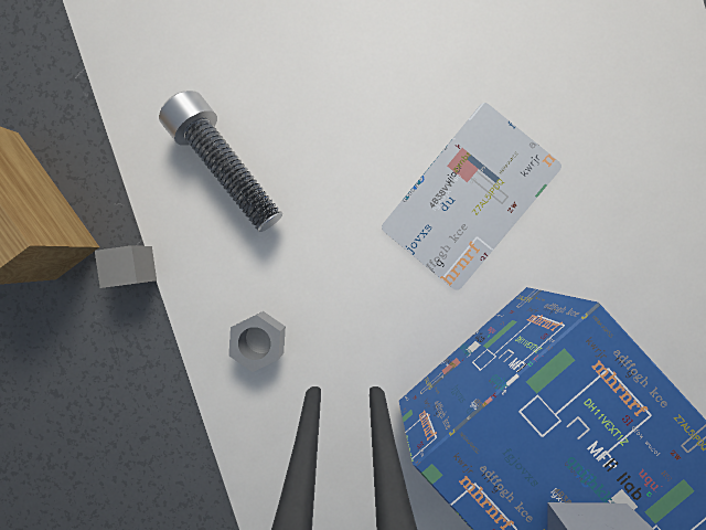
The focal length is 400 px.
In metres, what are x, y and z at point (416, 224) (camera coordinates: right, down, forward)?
(0.034, -0.021, 0.210)

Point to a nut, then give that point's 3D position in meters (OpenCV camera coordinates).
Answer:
[246,352], at (-0.056, 0.046, 0.208)

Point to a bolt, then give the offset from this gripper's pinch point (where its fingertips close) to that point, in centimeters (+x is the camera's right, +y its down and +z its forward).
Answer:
(201,134), offset (-7.2, -10.6, 6.6)

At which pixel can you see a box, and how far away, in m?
(556, 422), 0.145 m

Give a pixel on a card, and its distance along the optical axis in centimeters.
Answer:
(471,195), 20.9 centimeters

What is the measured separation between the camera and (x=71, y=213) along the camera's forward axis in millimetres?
216

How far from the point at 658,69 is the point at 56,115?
0.322m

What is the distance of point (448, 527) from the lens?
0.215 metres

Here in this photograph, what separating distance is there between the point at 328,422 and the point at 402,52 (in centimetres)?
20.2

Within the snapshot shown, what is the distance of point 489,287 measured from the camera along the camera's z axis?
211 millimetres

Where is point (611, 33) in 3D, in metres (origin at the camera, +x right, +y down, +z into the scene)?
(0.134, -0.120, 0.205)

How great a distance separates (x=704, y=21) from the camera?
20.3cm

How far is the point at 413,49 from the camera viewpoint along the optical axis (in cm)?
20.8

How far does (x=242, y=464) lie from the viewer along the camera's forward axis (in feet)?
0.715

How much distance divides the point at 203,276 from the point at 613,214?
0.221 meters

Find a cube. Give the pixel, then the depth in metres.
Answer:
[125, 265], 0.197 metres

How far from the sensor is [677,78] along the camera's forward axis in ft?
0.670

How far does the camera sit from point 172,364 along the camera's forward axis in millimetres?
220

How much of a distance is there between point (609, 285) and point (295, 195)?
0.173m
